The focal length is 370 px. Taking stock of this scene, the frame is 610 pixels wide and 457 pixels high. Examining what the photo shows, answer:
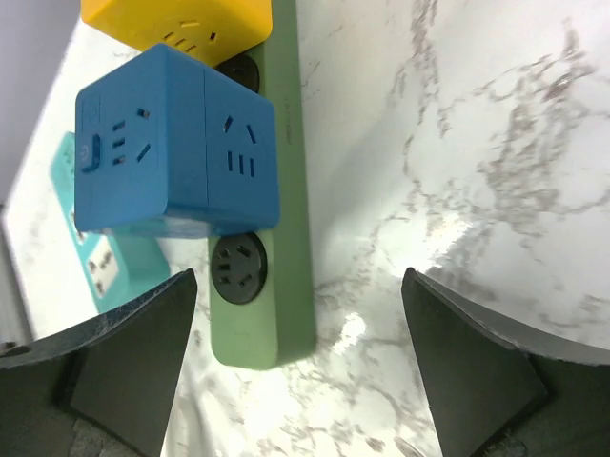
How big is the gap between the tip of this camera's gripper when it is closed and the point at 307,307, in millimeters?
38

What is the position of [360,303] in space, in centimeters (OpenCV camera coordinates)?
(2.7, 3.4, 17.3)

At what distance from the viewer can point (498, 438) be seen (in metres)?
0.08

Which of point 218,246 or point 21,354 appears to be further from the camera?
point 218,246

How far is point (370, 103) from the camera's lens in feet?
0.58

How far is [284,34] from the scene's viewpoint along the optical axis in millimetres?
192

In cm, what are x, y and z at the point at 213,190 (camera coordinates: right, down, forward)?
(-3.2, -1.4, 13.1)

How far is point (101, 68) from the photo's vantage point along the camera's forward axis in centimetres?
33.9

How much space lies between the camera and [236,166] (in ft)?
0.47

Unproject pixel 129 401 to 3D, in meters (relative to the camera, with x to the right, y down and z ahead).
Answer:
(-0.044, 0.043, 0.093)

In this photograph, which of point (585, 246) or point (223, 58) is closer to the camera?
point (585, 246)

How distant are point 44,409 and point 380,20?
190 millimetres

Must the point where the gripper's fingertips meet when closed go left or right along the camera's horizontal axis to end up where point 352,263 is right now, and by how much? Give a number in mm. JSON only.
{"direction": "right", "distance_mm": 25}

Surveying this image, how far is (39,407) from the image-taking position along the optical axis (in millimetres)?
62

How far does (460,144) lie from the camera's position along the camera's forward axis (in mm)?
151

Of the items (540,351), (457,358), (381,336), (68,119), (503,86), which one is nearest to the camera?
(540,351)

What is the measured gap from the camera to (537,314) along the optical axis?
0.433 feet

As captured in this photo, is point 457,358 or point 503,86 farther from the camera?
point 503,86

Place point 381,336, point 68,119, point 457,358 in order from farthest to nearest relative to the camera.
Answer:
point 68,119
point 381,336
point 457,358

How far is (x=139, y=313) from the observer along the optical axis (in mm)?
101

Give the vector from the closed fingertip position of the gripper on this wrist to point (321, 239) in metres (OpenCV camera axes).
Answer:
(0.011, -0.016, 0.039)

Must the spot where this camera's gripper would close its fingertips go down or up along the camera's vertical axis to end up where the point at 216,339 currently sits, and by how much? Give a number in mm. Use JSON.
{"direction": "down", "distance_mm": 36}

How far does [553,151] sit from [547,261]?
1.55 inches

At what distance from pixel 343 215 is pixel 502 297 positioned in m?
0.08

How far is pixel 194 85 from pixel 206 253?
0.428 feet

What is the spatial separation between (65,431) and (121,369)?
0.02 meters

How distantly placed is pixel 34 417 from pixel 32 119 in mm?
523
